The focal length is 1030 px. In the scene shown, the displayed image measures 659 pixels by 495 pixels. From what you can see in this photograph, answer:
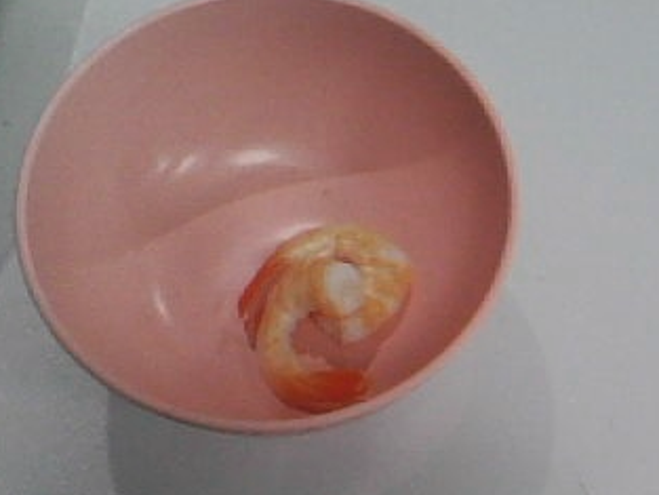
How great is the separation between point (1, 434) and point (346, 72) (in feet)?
0.501

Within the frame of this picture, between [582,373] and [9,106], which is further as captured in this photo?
[9,106]

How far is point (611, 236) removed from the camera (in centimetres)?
34.4

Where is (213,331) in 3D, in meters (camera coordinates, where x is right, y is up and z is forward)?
(-0.035, -0.026, 0.321)

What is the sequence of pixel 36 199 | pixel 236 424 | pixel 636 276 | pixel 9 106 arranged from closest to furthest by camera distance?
pixel 236 424 → pixel 36 199 → pixel 636 276 → pixel 9 106

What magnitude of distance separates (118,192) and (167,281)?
0.031 meters

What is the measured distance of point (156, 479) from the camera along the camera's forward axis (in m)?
0.315

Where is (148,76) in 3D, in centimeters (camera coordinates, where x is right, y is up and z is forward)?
(-5.3, 5.0, 31.6)

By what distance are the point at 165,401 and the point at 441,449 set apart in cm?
8.8

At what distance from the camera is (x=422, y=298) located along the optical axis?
317 mm

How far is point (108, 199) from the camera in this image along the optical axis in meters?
0.318

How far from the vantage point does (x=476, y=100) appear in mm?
301

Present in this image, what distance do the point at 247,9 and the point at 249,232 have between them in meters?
0.070

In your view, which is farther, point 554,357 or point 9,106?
point 9,106

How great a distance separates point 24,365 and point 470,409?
140 mm

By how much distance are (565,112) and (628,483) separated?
0.132 m

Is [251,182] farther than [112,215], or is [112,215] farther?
[251,182]

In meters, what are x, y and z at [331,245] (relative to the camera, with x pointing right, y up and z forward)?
(0.001, 0.001, 0.330)

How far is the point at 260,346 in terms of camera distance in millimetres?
315

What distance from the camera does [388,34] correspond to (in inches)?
12.30

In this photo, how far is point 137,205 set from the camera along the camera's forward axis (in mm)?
327

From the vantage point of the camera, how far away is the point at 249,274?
0.332 meters

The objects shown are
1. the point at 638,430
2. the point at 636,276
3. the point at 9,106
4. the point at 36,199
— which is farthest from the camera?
the point at 9,106
